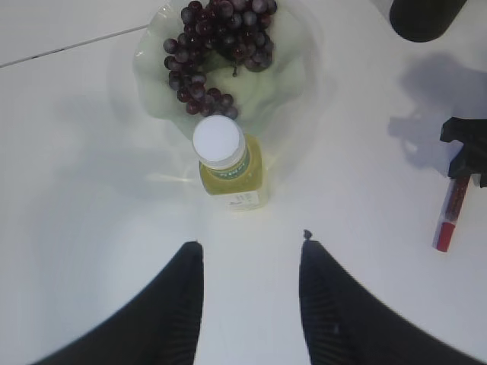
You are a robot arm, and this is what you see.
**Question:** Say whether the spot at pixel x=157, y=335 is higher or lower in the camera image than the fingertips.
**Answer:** lower

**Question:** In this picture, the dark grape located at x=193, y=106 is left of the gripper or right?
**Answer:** left

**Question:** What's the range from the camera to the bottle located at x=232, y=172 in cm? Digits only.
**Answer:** 31.9

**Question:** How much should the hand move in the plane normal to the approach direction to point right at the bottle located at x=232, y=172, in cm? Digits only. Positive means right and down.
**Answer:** -1.4, 4.4

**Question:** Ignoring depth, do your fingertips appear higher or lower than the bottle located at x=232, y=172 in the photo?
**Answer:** lower

